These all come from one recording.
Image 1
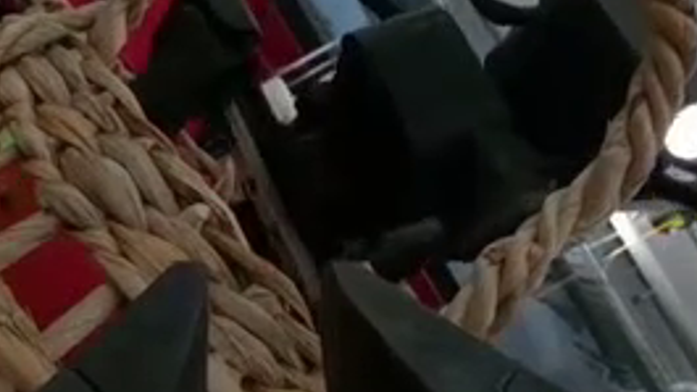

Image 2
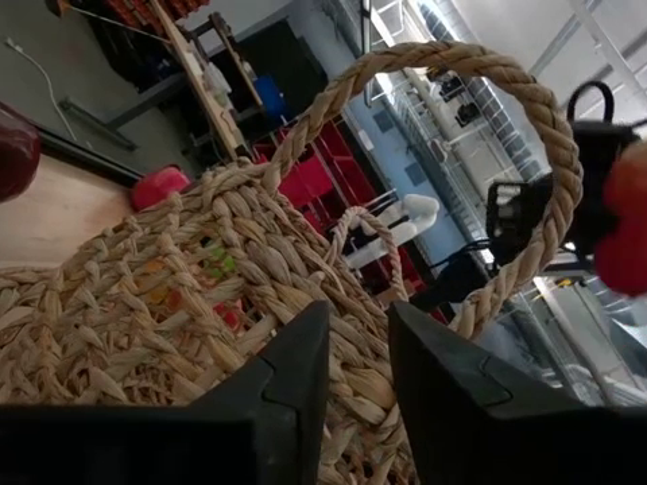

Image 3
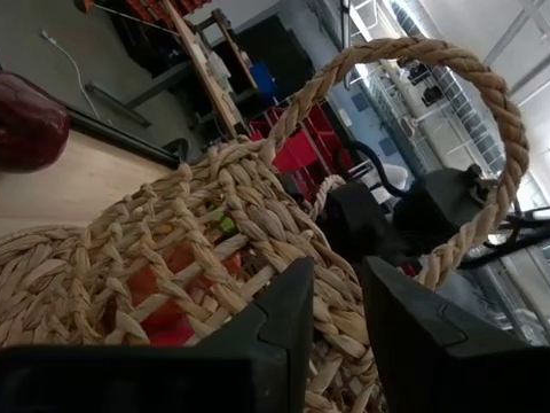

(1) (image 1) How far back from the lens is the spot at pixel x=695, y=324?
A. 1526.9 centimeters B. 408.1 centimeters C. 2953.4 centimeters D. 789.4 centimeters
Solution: B
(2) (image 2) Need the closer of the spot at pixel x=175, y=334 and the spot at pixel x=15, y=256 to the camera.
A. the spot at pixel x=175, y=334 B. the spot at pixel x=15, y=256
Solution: A
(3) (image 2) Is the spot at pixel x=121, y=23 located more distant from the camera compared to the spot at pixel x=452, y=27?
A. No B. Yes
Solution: A
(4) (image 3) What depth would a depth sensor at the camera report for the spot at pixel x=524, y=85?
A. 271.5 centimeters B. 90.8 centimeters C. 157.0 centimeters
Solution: A
